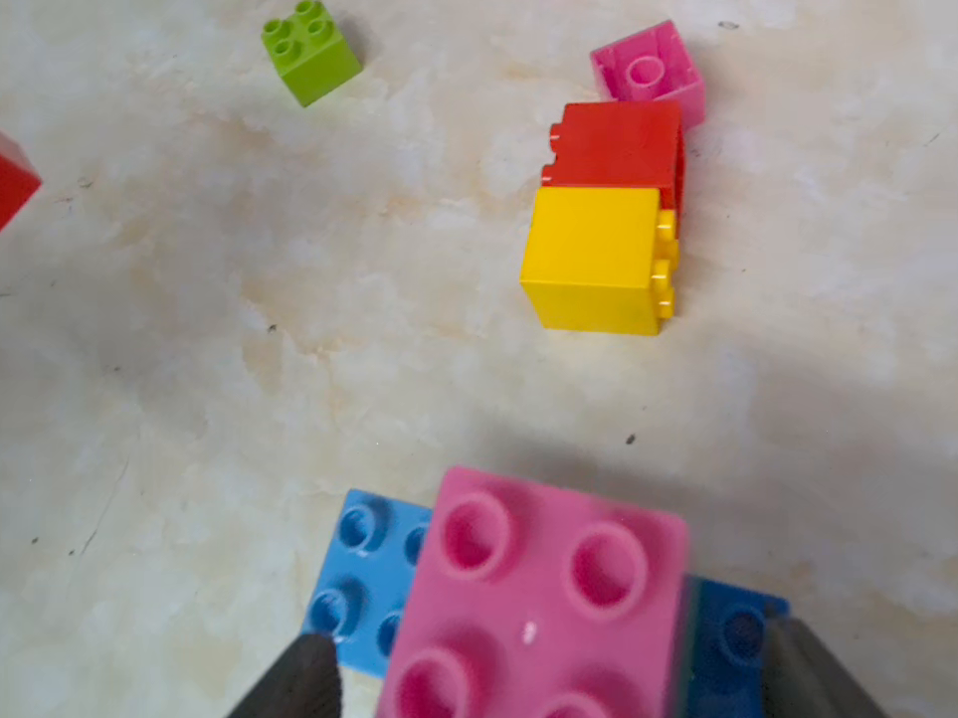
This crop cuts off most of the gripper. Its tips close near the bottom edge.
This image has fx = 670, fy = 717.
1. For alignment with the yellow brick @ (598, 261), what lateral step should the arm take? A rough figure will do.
right 13 mm
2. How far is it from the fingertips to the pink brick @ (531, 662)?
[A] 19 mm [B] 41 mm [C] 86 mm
[A]
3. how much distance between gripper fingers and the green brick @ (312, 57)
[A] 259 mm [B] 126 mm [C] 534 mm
[A]
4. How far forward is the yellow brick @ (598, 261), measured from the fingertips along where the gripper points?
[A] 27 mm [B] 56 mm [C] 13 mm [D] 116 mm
[D]
